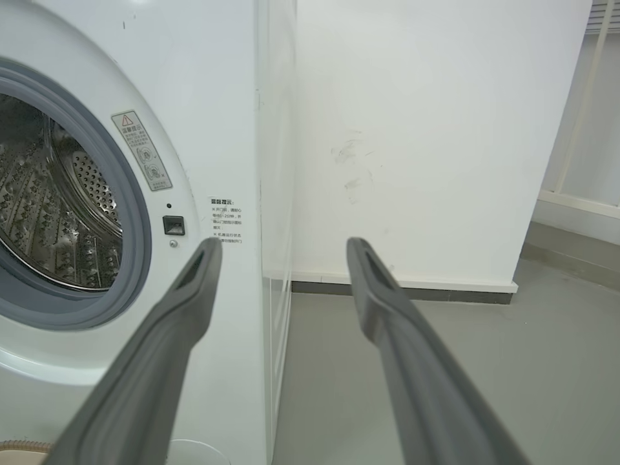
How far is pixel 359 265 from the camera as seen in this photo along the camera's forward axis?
10.0 centimetres

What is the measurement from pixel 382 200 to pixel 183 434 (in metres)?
0.762

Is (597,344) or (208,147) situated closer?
(208,147)

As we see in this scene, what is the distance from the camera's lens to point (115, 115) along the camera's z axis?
292 mm

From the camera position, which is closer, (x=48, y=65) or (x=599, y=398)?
(x=48, y=65)

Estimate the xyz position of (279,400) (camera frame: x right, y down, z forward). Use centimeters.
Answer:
(-6.6, 36.6, 69.1)

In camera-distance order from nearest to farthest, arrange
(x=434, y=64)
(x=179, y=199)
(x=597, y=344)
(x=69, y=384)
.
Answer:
(x=179, y=199) → (x=69, y=384) → (x=434, y=64) → (x=597, y=344)

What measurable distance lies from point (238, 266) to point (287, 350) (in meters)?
0.579

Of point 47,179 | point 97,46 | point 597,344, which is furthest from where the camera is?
point 597,344

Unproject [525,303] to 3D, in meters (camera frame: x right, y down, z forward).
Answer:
(0.699, 0.230, 1.088)

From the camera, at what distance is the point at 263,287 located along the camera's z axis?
13.92 inches

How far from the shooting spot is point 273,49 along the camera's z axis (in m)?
0.331

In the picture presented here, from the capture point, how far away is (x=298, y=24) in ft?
2.530

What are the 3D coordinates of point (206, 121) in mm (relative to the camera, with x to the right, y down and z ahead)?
(-92, -99, 275)

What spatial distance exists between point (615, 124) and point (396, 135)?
38.67 inches

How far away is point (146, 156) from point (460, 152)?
0.843 meters

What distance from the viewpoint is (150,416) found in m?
0.058

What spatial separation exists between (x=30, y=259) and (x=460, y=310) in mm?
1113

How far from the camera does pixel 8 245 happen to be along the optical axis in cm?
47.1

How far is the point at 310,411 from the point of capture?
2.238 ft

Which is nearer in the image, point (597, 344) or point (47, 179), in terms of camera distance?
point (47, 179)

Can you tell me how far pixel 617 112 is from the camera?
48.12 inches

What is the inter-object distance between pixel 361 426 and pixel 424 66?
0.856 m
